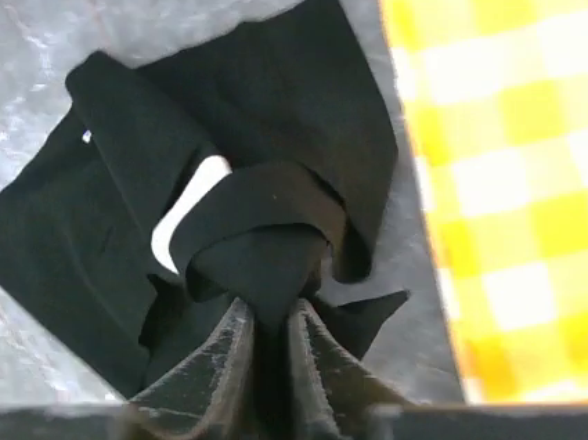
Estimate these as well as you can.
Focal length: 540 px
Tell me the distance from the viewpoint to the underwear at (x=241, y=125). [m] 0.249
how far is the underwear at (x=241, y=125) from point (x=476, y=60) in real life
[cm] 10.7
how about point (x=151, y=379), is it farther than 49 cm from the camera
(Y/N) N
